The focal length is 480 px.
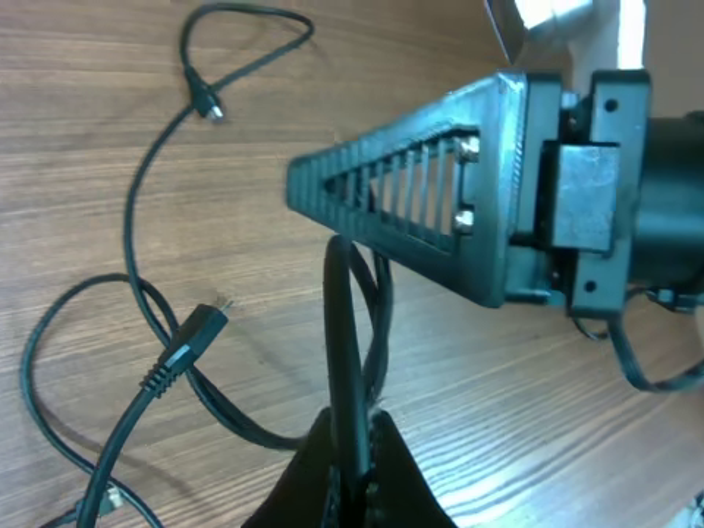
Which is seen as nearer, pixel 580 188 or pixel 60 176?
pixel 580 188

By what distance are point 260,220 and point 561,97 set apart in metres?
0.33

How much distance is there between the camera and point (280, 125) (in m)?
0.46

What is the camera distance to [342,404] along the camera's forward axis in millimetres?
82

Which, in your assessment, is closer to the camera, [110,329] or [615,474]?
[110,329]

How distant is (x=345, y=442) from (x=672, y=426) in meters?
0.78

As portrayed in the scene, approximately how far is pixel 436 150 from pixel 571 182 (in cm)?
4.1

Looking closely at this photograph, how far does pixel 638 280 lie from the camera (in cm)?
15.3

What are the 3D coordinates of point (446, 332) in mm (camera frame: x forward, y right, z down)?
(505, 101, 72)

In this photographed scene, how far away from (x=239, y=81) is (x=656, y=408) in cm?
68.5

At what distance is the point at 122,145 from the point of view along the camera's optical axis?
38.3cm

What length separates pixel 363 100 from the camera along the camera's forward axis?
0.51 m

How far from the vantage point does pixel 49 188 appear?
0.35 metres

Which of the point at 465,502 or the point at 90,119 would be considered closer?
the point at 90,119

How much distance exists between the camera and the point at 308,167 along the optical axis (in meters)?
0.16

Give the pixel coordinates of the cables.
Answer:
(339, 317)

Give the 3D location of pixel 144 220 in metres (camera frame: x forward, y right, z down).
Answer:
(0.382, -0.166, -0.035)

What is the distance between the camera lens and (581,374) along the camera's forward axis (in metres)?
0.59
